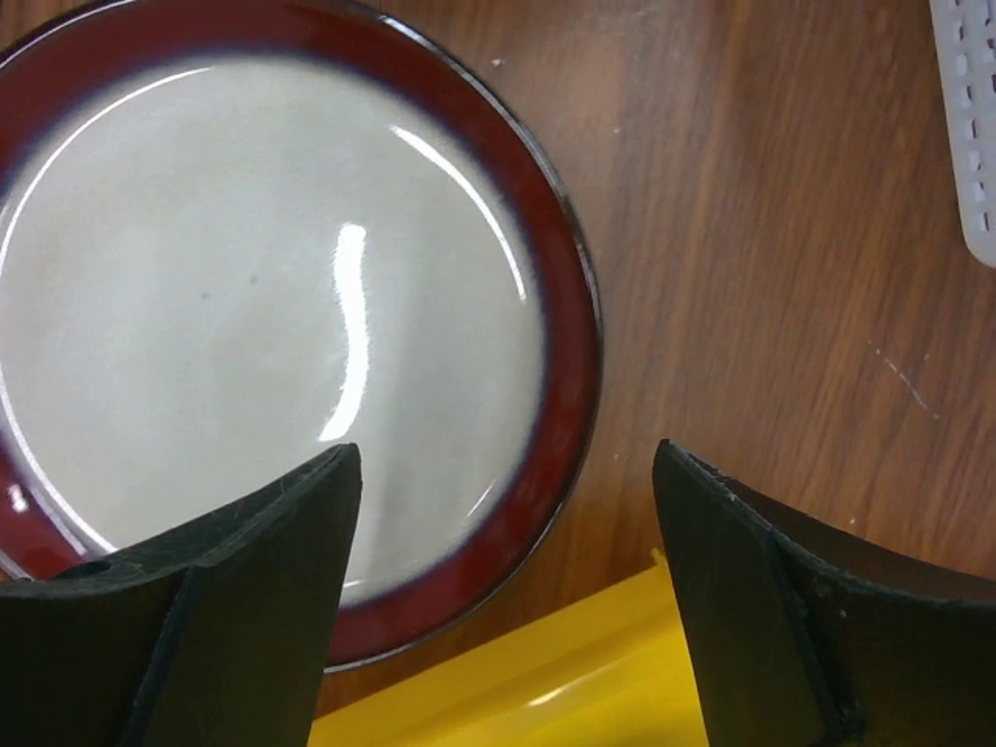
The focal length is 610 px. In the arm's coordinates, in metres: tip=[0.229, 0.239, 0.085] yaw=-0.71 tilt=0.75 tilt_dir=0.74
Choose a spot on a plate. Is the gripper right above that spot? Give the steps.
Plate: at (288, 241)
Going straight down, the gripper lands at: (490, 419)
Error right in the image ≈ -0.060 m
Error up in the image ≈ 0.055 m
Image right, in the arm's axes = (cos(yaw), sin(yaw)) = (cos(-0.71), sin(-0.71)) = (0.758, -0.652)
Image up, in the arm's axes = (-sin(yaw), cos(yaw)) = (0.652, 0.758)
Move = error right × image right + error up × image up = -0.060 × (0.758, -0.652) + 0.055 × (0.652, 0.758) = (-0.010, 0.081) m
New position = tip + move = (0.229, 0.239) + (-0.010, 0.081) = (0.219, 0.320) m
Distance to move = √((-0.010)² + 0.081²) = 0.082 m
Lined up (within 0.02 m)? 0.082 ≥ 0.02, so no
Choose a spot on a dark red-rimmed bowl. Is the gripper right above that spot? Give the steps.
Dark red-rimmed bowl: at (105, 42)
Going straight down, the gripper lands at: (490, 419)
Error right in the image ≈ -0.103 m
Error up in the image ≈ 0.106 m
Image right, in the arm's axes = (cos(yaw), sin(yaw)) = (cos(-0.71), sin(-0.71)) = (0.758, -0.652)
Image up, in the arm's axes = (-sin(yaw), cos(yaw)) = (0.652, 0.758)
Move = error right × image right + error up × image up = -0.103 × (0.758, -0.652) + 0.106 × (0.652, 0.758) = (-0.009, 0.148) m
New position = tip + move = (0.229, 0.239) + (-0.009, 0.148) = (0.220, 0.387) m
Distance to move = √((-0.009)² + 0.148²) = 0.148 m
Lined up (within 0.02 m)? 0.148 ≥ 0.02, so no
